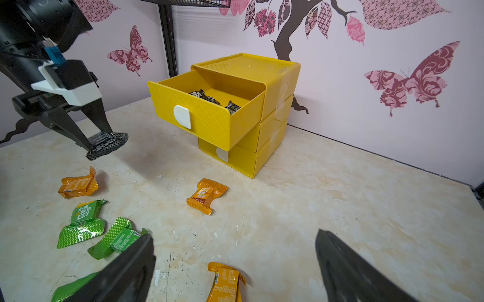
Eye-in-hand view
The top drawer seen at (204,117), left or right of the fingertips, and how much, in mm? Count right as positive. -51
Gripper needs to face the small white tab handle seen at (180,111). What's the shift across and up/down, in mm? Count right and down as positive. (-92, -11)
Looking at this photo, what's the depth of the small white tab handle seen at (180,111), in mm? 274
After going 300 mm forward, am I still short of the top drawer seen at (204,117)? Nope.
